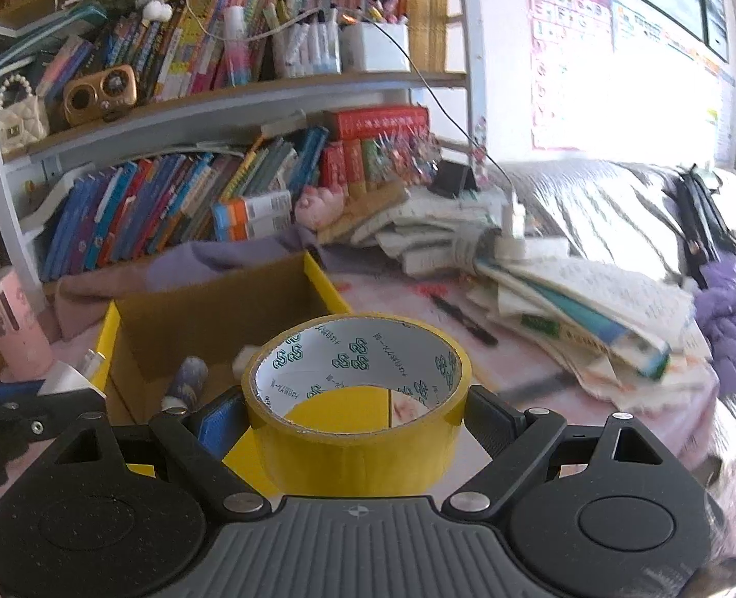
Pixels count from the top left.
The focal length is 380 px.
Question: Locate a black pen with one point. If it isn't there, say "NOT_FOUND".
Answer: (464,319)

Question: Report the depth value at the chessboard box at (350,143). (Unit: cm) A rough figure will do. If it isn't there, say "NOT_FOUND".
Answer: NOT_FOUND

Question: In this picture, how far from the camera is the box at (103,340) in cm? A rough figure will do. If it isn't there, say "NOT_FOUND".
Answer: about 30 cm

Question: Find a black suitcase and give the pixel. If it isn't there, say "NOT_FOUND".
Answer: NOT_FOUND

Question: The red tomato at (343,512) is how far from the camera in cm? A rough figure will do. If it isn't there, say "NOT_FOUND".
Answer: NOT_FOUND

